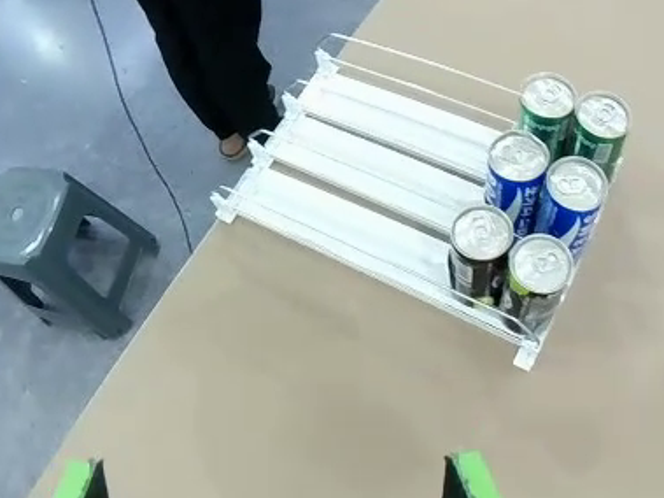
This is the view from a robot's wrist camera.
So how far away from us is the spot at (589, 488) in this picture? (in cm) Reply in plain English.

It's 52.2cm away.

Judge whether the spot at (48, 428) lies more than 200cm away from the camera. Return a boolean.

False

Need the closer of the spot at (237, 207) and the spot at (125, 260) to the camera. Reply in plain English.

Pretty sure it's the spot at (237, 207).

What is the depth value of the spot at (163, 69)? (in cm) Reply in plain English.

210.9cm.

